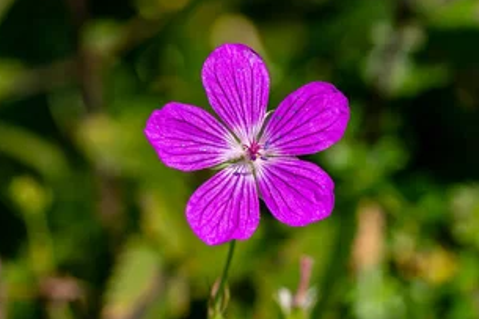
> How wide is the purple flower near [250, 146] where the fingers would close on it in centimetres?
About 3.1 centimetres
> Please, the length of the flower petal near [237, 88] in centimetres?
About 1.6 centimetres
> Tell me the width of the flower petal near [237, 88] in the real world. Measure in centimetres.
About 1.0 centimetres
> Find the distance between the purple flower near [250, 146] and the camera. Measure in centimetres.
About 24.1 centimetres
